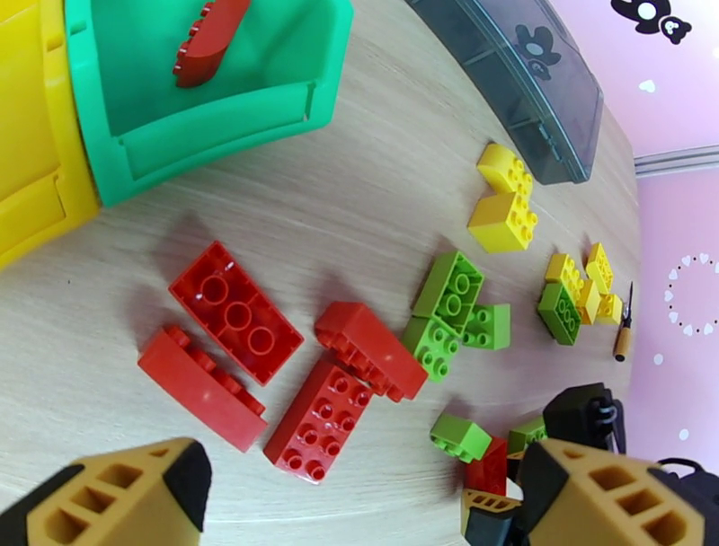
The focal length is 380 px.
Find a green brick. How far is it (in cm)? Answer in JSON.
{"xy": [450, 291], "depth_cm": 24.6}
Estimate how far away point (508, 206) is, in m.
0.255
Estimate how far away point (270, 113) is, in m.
0.156
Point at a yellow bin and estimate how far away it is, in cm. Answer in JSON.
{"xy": [48, 198], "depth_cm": 10.0}
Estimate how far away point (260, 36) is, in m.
0.174
